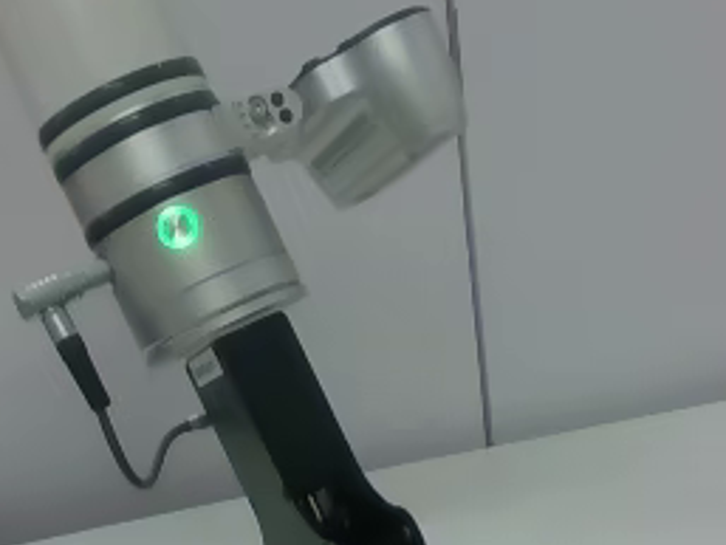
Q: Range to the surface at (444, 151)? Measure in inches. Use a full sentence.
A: Along the camera's viewing axis, the surface at (444, 151) is 35.4 in out.
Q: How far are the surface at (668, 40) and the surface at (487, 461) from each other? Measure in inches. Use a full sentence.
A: The estimated distance from the surface at (487, 461) to the surface at (668, 40) is 9.4 in.
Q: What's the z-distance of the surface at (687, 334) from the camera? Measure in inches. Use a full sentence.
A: The camera sees the surface at (687, 334) at a depth of 37.8 in.
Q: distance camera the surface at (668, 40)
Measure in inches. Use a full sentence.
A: The depth of the surface at (668, 40) is 36.2 in.
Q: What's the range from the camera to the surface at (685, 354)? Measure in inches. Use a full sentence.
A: In this image, the depth of the surface at (685, 354) is roughly 37.9 in.
